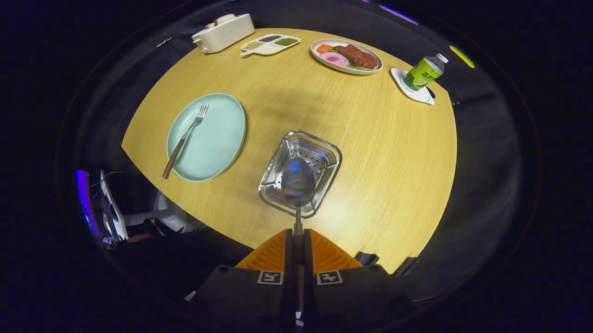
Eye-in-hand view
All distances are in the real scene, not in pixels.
**How distant is the spot at pixel (380, 218) from the spot at pixel (208, 186)?**
About 36.7 cm, straight-line.

**distance camera the spot at pixel (287, 132)**
Close to 28.1 cm.

**Distance, the spot at pixel (321, 115) to the spot at pixel (312, 243)?**
Roughly 26.3 cm.

**Which one is farther, camera-wise: the spot at pixel (312, 243) or the spot at pixel (321, 115)?**
That's the spot at pixel (321, 115).

**Give an estimate of the distance between the spot at pixel (287, 132) and the spot at pixel (342, 183).**
15.2 cm or so.

**Can you tell how far the spot at pixel (245, 142) is from the camera?**
Roughly 28.0 cm from the viewpoint.

**Is the spot at pixel (208, 186) nearer than 50 cm to the camera or not?**
Yes

